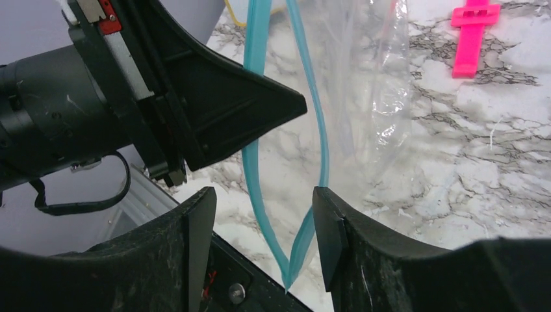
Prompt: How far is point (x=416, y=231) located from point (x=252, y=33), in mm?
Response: 306

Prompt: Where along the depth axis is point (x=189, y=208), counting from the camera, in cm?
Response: 10.9

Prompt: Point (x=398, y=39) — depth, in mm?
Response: 404

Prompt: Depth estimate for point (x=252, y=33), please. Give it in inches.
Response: 6.3

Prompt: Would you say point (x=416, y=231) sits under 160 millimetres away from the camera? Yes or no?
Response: No.

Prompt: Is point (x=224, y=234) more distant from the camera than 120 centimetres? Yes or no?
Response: No.

